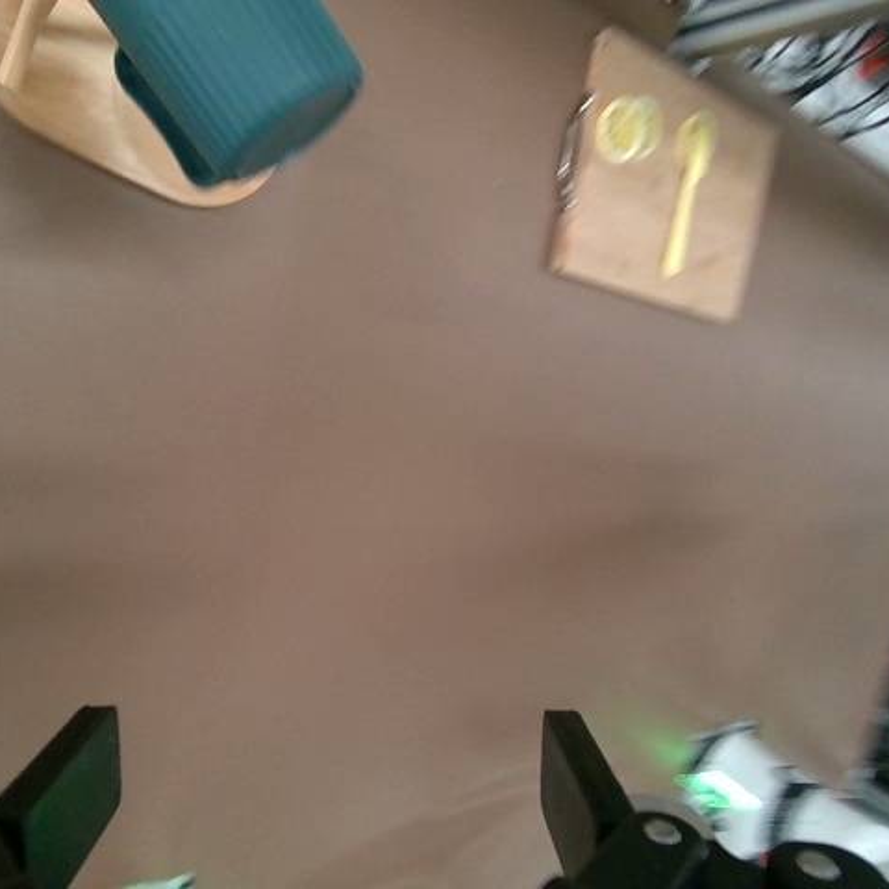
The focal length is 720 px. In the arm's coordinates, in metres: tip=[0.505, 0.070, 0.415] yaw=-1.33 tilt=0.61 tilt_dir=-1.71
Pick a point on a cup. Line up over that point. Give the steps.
Cup: at (237, 76)
Where the gripper would land: (39, 397)
Gap right in the image ≈ 0.051 m
Gap up in the image ≈ 0.163 m
Image right, in the arm's axes = (cos(yaw), sin(yaw)) = (cos(-1.33), sin(-1.33)) = (0.238, -0.971)
Image up, in the arm's axes = (-sin(yaw), cos(yaw)) = (0.971, 0.238)
Move = gap right * image right + gap up * image up = 0.051 * (0.238, -0.971) + 0.163 * (0.971, 0.238) = (0.170, -0.011) m
New position = tip + move = (0.505, 0.070) + (0.170, -0.011) = (0.675, 0.059) m
Length of the move = sqrt(0.170^2 + (-0.011)^2) = 0.170 m
Lined up before moving (within 0.02 m)? 0.170 >= 0.02, so no
